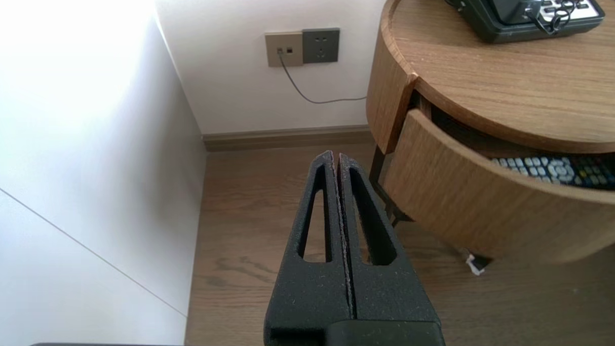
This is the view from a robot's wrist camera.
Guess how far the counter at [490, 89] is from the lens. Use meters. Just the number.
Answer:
0.386
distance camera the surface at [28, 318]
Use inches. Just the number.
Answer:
13.1
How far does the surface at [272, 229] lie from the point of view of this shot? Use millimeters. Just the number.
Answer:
885
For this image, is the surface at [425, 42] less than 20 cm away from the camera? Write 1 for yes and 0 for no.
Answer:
0
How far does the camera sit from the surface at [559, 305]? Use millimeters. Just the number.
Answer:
773
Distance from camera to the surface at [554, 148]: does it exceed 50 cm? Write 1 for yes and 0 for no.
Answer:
0
